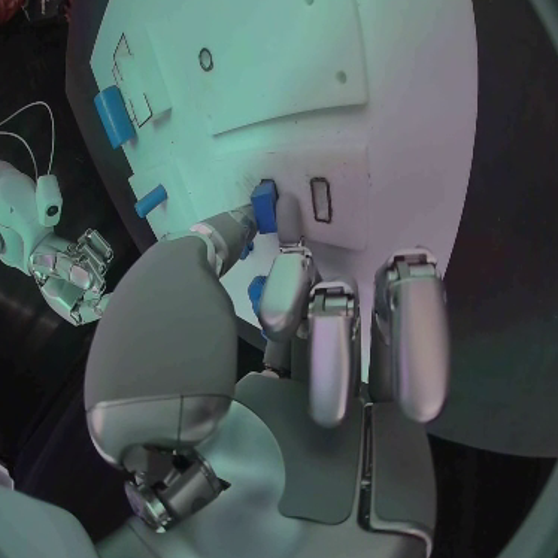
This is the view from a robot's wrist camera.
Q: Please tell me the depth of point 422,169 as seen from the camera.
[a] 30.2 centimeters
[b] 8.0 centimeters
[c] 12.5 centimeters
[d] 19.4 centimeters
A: b
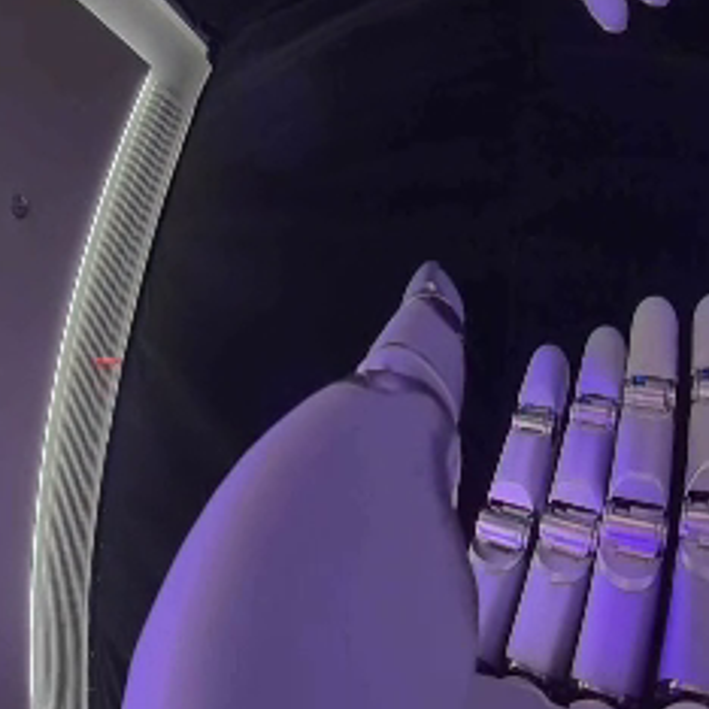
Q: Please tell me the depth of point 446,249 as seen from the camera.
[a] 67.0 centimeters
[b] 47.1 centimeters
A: a
